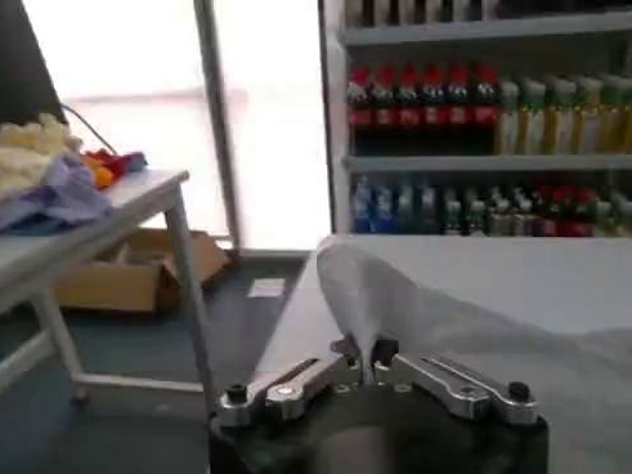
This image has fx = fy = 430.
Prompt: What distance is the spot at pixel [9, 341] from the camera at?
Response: Around 187.9 centimeters

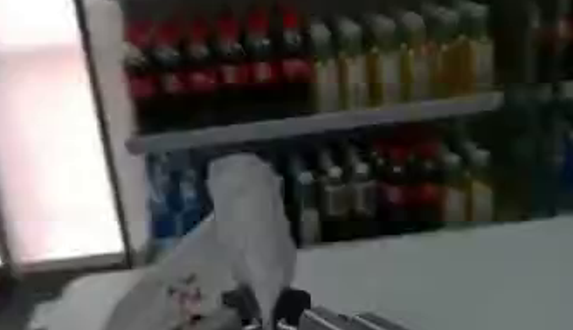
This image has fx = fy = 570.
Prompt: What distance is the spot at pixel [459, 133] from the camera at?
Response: Around 156.7 centimeters

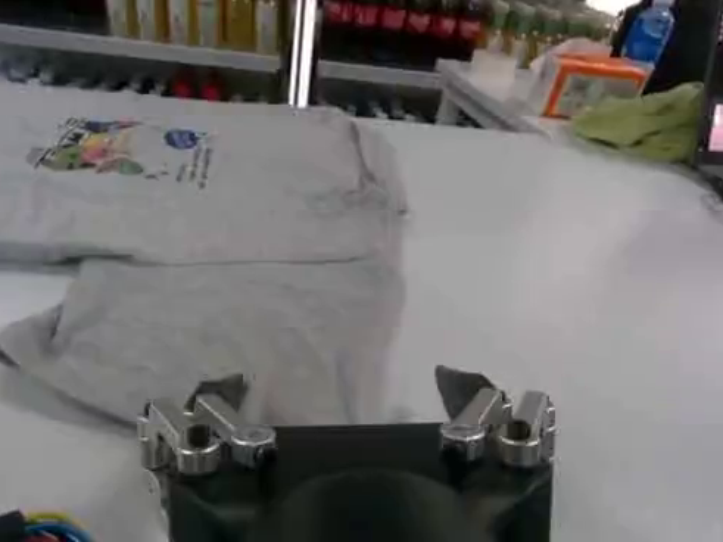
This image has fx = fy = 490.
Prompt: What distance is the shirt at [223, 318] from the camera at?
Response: Around 26.6 centimeters

